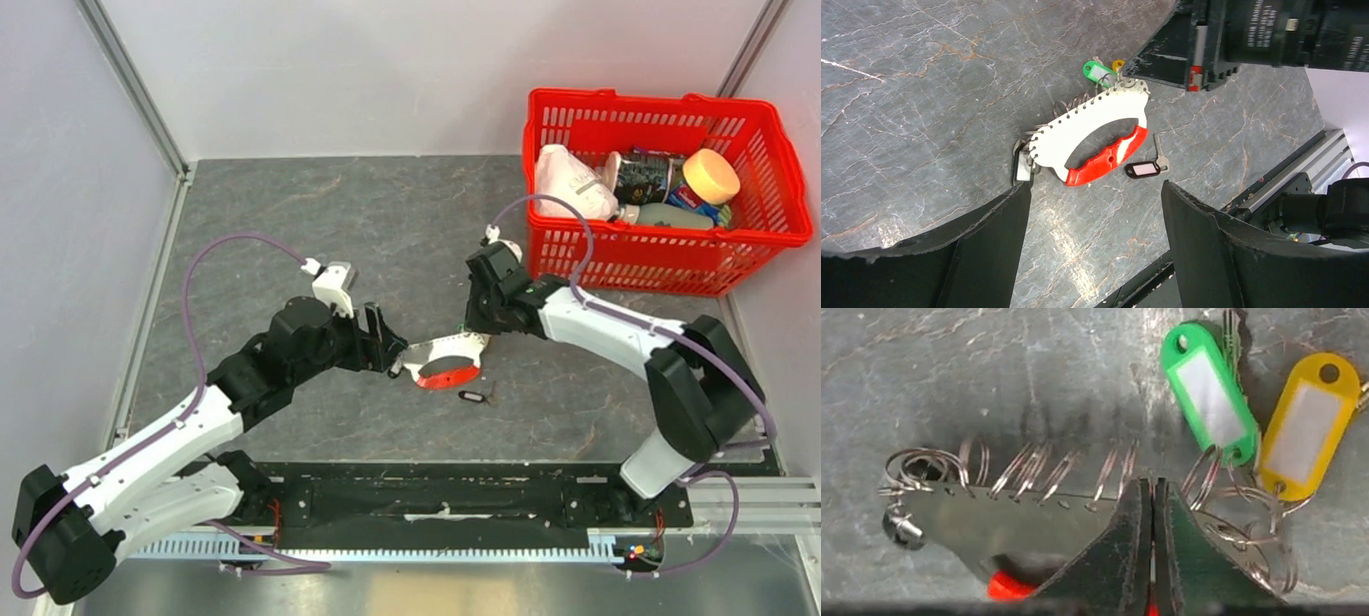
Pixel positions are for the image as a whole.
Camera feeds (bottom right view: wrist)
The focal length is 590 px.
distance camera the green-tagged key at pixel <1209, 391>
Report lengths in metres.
~0.19 metres.

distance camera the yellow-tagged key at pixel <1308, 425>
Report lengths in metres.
~0.18 metres.

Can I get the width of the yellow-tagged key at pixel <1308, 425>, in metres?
~0.02 metres.

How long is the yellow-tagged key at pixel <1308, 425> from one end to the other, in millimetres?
~49 millimetres.

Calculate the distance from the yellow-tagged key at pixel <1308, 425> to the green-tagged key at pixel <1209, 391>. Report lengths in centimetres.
~3 centimetres.

